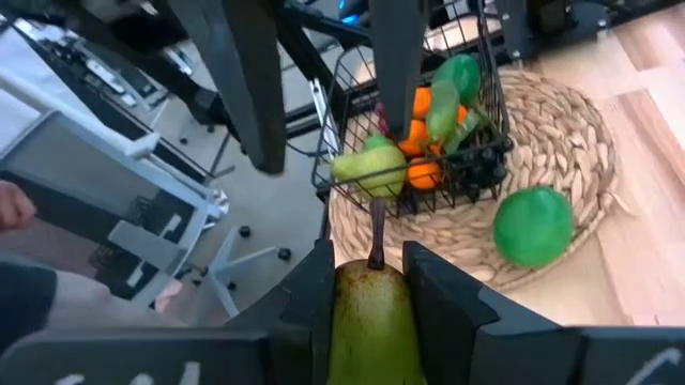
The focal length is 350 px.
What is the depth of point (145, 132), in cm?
219.4
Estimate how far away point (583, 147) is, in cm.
39.7
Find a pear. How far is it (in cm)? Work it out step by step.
Pixel: (381, 158)
Edge pixels: (332, 171), (405, 171)
Size in pixels = 405 - 332 = 73 px
True size ≈ 8.6 cm
Depth = focal length · true size / size in pixels = 350 · 8.6 / 73 = 41.2 cm
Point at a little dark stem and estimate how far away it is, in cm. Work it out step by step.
Pixel: (377, 257)
Edge pixels: (375, 268), (377, 198)
Size in pixels = √((377 - 375)² + (268 - 198)²) = 70 px
True size ≈ 2.1 cm
Depth = focal length · true size / size in pixels = 350 · 2.1 / 70 = 10.5 cm
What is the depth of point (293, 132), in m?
0.75
